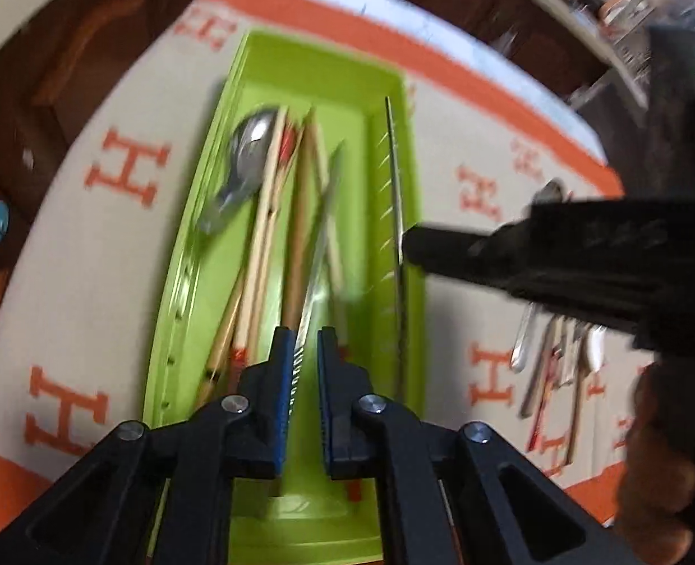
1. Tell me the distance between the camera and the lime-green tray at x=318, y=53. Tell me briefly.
201 millimeters or so.
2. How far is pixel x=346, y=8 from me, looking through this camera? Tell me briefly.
Maybe 309 millimeters.
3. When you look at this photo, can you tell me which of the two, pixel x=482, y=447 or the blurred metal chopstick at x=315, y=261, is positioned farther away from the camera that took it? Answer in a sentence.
The blurred metal chopstick at x=315, y=261 is further.
